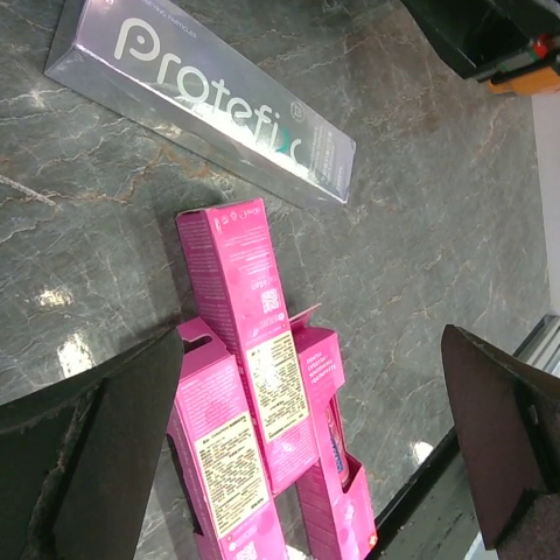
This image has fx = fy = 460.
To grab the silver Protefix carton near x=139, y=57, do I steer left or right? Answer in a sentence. For the silver Protefix carton, it's left.
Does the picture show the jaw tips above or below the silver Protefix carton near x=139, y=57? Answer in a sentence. The jaw tips appear below the silver Protefix carton near x=139, y=57 in the picture.
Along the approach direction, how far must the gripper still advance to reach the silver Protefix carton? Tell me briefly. 11.1 centimeters ahead.
